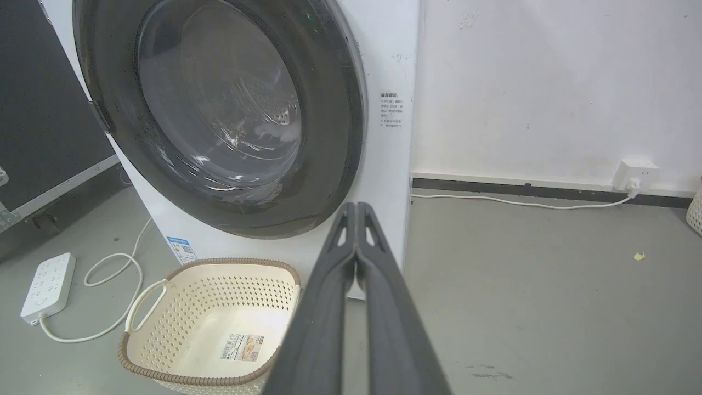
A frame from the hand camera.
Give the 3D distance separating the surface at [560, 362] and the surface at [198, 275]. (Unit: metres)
about 0.784 m

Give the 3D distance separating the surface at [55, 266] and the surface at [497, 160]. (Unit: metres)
about 1.463 m

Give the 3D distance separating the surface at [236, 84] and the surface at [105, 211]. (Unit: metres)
about 1.075 m

